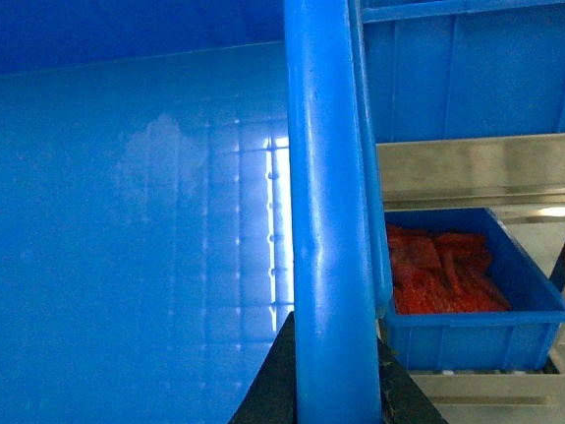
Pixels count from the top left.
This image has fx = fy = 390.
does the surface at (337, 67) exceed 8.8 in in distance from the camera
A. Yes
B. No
B.
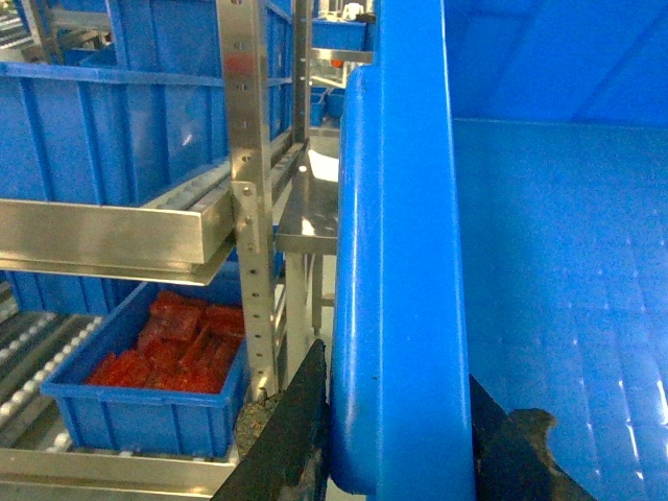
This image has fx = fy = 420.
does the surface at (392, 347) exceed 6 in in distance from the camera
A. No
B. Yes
A.
